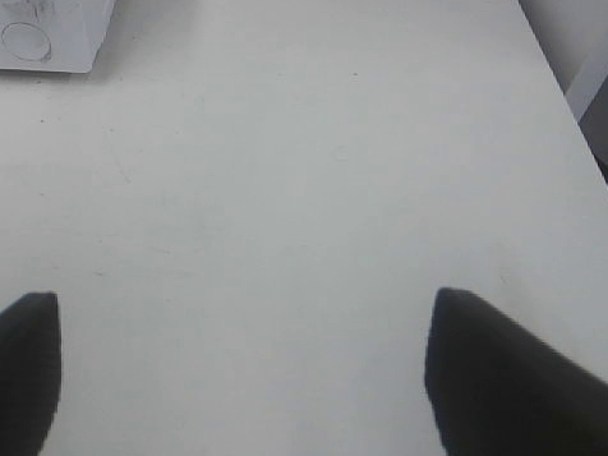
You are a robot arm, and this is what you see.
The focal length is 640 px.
Q1. width check, the round button near <24, 38> vs 10 millimetres: is it wider
Reply YES or NO.
A1. YES

